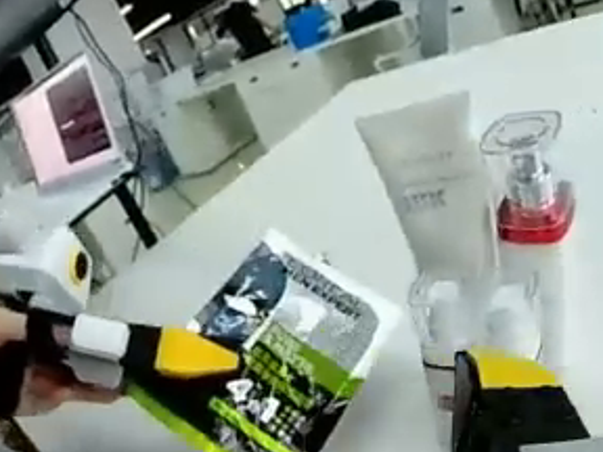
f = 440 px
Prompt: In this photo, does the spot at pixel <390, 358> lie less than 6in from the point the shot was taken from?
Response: no

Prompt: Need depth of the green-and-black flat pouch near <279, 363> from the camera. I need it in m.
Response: 0.269m.

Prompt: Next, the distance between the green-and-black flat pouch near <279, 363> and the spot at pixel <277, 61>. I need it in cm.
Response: I'd say 303.7cm.

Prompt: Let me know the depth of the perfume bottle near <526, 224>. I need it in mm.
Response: Close to 188mm.

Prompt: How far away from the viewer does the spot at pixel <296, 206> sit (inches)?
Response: It's 26.3in away.

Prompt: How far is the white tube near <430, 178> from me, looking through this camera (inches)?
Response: Roughly 8.4in from the viewpoint.

